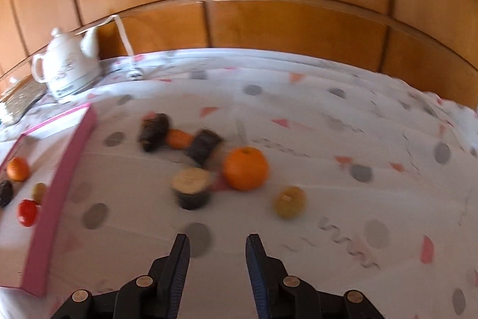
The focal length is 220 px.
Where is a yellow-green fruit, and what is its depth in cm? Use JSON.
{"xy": [290, 201], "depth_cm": 16.5}
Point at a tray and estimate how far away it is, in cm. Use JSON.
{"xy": [66, 162], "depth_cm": 21.4}
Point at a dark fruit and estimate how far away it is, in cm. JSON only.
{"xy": [154, 126], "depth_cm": 22.4}
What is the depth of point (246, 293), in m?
0.137
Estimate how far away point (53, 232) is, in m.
0.170
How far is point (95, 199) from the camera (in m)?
0.201
